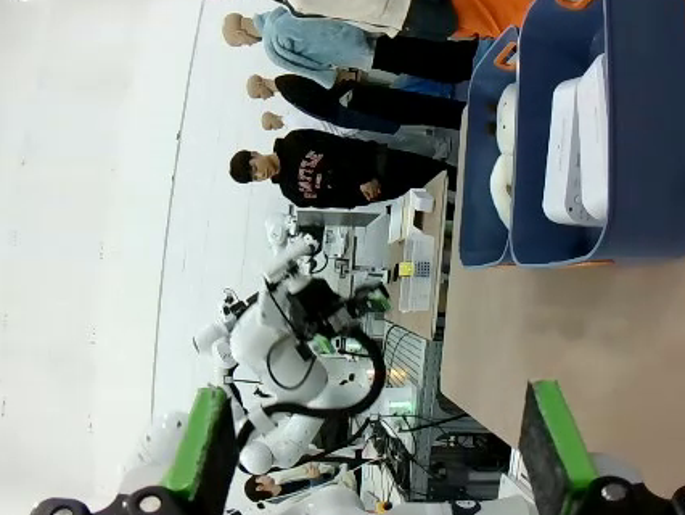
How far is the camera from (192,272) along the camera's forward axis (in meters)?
4.44

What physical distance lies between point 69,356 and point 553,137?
174.14 inches

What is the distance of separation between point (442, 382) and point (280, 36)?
184.8 cm

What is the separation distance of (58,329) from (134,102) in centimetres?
190.2

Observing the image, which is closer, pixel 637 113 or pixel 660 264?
pixel 637 113

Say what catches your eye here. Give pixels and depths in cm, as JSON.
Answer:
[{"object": "clocks", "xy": [578, 150], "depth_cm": 47.2}, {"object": "basket", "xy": [645, 89], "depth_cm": 38.7}]

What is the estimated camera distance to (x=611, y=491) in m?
0.10

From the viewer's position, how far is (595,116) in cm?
43.1

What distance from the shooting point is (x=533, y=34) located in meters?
0.58

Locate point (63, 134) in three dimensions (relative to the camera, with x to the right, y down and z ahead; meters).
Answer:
(-2.254, -0.978, 4.264)

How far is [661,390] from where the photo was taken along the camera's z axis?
0.43m

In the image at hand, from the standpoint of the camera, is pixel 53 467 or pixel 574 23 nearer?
pixel 574 23

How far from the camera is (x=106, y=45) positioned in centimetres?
437.3

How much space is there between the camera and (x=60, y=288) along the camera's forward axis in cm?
419.5

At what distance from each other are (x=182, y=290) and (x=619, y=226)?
4.29 m

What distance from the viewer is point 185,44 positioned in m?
4.51

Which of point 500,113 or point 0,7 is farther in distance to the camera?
point 0,7

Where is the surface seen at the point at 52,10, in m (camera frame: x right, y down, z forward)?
(-2.515, -2.105, 4.279)
